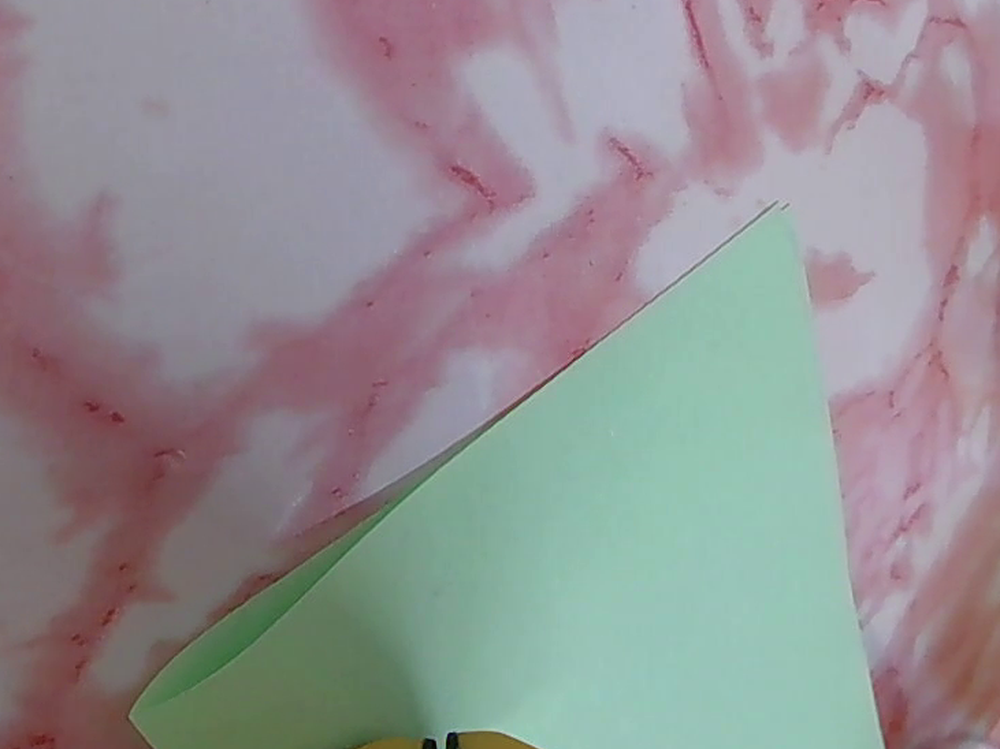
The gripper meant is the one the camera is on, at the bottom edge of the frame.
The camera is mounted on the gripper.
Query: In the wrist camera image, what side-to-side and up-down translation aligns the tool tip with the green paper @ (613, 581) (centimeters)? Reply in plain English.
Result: Translate 2.8 centimeters right and 0.6 centimeters up.
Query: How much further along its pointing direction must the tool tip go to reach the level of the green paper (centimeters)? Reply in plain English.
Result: 1.7 centimeters more.
